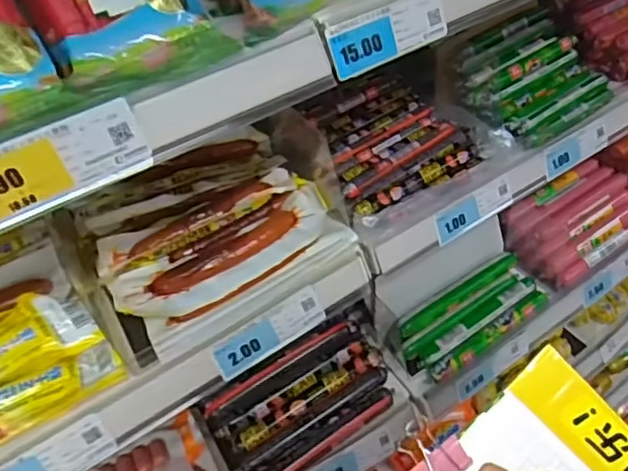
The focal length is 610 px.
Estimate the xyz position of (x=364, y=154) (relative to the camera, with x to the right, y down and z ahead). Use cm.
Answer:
(5.3, -8.4, 63.3)

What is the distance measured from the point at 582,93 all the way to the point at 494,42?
0.115 metres

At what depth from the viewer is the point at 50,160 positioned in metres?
0.377

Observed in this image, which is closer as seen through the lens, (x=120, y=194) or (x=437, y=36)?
(x=437, y=36)

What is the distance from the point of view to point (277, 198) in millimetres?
600

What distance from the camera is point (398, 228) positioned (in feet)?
1.907

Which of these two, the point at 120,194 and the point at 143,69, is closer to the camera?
the point at 143,69

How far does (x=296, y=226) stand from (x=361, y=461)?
0.272m

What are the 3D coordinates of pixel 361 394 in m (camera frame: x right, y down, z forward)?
(0.053, 0.166, 0.657)

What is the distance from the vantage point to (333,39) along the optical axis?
41.9 centimetres

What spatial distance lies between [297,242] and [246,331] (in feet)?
0.289

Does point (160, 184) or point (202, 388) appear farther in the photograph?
point (160, 184)

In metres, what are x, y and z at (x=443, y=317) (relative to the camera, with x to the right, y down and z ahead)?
(0.153, 0.096, 0.708)

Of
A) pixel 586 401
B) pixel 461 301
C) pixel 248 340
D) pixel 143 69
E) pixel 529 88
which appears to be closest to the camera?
pixel 143 69

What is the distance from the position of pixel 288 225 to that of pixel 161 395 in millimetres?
172

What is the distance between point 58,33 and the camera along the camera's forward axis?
388 mm

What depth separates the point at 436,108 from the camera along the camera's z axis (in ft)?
2.229

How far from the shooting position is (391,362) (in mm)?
716

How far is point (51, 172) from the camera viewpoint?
379mm

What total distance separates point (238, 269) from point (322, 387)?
187 mm

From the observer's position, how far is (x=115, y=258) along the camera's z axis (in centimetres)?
57.4

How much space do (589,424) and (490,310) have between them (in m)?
0.296

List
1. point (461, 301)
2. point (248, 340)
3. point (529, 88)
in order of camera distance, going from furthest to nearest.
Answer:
point (461, 301)
point (529, 88)
point (248, 340)
